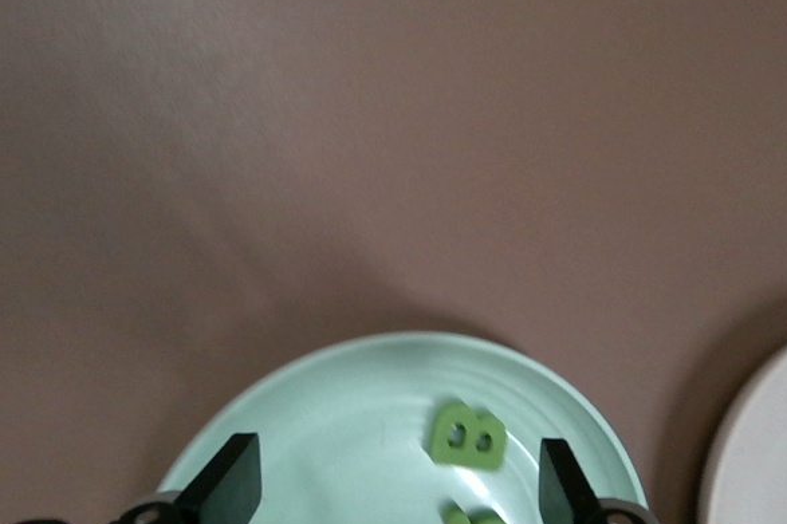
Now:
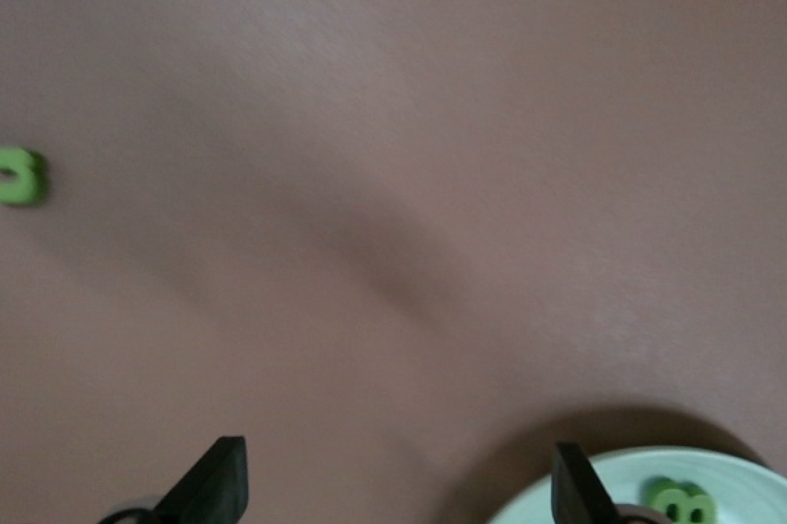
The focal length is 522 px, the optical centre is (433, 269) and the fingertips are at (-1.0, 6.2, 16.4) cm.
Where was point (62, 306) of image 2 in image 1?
out of view
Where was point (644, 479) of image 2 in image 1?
[436, 396]
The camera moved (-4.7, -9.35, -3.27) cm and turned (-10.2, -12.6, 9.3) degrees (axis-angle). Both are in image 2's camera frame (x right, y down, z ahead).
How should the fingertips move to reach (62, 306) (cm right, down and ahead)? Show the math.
Same point in image 1: out of view, so can't triangulate
Depth by eye ~ 24.0 cm
Right of the camera ~ -17.3 cm
Down from the camera ~ 1.7 cm
From the fingertips = (right, down, depth) - fingertips = (-17.3, 1.7, 24.0) - (-1.0, 6.2, 16.4) = (-16.3, -4.5, 7.6) cm
Between the fingers? no
